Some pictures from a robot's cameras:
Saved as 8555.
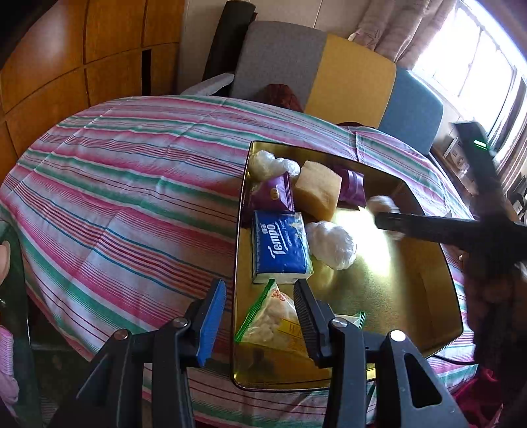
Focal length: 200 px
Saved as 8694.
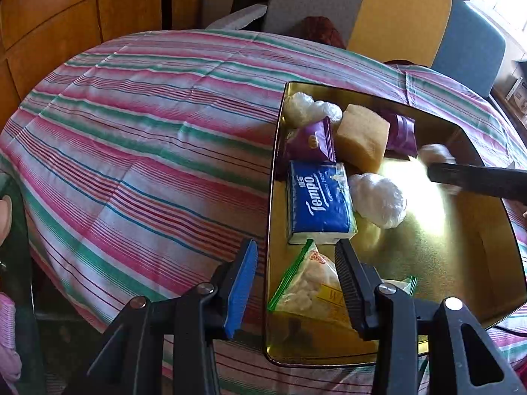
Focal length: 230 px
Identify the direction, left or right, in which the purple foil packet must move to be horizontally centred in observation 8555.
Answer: Left
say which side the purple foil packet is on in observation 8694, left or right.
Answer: Right
